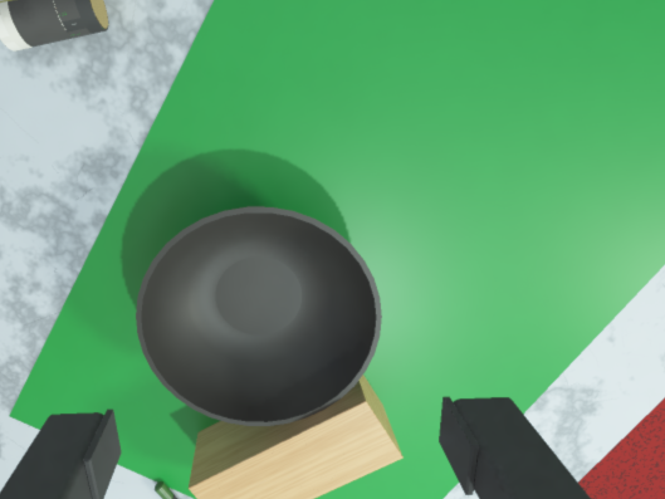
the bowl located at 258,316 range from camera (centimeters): 29.6
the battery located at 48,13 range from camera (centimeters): 20.5
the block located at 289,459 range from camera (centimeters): 28.0
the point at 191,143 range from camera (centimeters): 25.9
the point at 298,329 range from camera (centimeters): 30.3
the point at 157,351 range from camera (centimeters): 26.1
